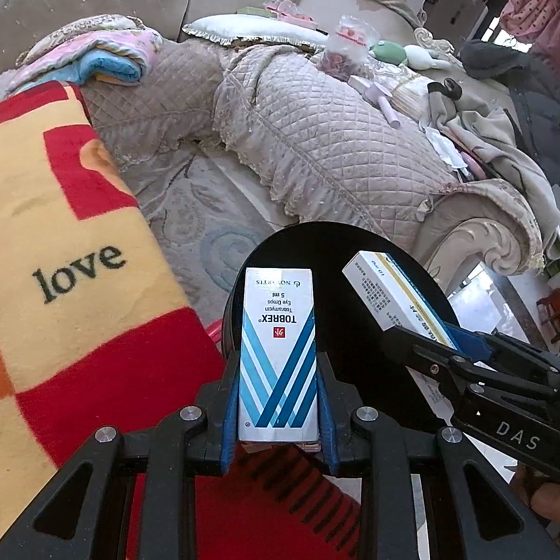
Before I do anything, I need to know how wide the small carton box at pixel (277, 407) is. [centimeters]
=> 2.8
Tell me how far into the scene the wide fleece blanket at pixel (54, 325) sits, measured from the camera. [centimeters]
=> 11.1
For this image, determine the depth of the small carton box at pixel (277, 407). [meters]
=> 0.095
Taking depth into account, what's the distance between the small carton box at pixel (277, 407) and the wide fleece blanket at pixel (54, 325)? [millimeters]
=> 117
